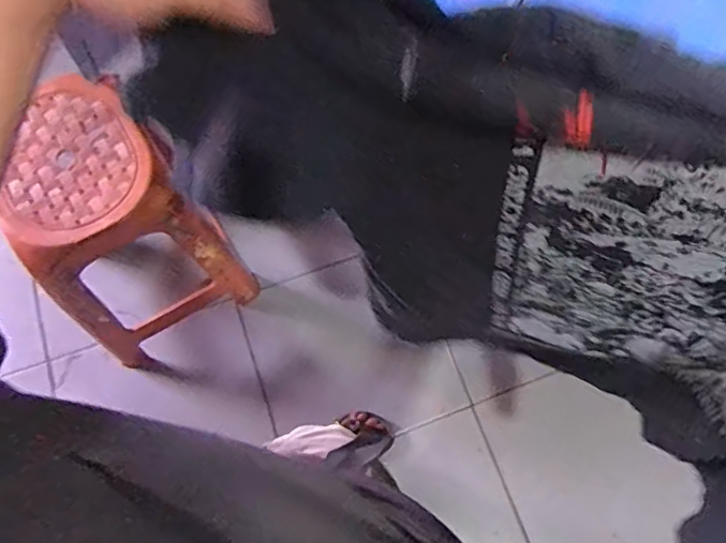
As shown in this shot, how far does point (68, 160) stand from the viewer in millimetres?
970

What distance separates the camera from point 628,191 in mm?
340

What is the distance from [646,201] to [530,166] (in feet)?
0.224

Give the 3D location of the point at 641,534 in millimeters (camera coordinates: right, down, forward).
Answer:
(546, 515, 1194)

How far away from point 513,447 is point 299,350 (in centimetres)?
49.0

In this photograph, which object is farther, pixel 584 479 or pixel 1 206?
pixel 584 479

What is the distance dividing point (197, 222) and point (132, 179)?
138 mm

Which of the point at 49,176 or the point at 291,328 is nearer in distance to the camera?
the point at 49,176

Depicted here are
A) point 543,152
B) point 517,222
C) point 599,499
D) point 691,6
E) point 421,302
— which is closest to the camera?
point 543,152

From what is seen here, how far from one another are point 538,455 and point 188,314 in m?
0.772

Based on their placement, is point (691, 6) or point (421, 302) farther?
point (421, 302)

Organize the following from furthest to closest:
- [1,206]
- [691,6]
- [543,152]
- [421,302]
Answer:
1. [1,206]
2. [421,302]
3. [691,6]
4. [543,152]

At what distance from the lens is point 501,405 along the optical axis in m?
1.292

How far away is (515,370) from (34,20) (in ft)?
3.739

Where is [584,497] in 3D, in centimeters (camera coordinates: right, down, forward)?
(45.2, 45.9, 124.6)

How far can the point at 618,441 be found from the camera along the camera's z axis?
48.53 inches

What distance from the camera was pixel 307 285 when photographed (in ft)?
4.382

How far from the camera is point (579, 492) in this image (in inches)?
49.18

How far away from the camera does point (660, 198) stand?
33.1 centimetres

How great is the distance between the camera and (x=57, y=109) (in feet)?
3.288

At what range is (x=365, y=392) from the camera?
130.4 centimetres

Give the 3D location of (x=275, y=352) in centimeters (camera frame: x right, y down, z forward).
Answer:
(-18.3, 17.0, 132.2)

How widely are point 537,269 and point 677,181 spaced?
5.81 inches
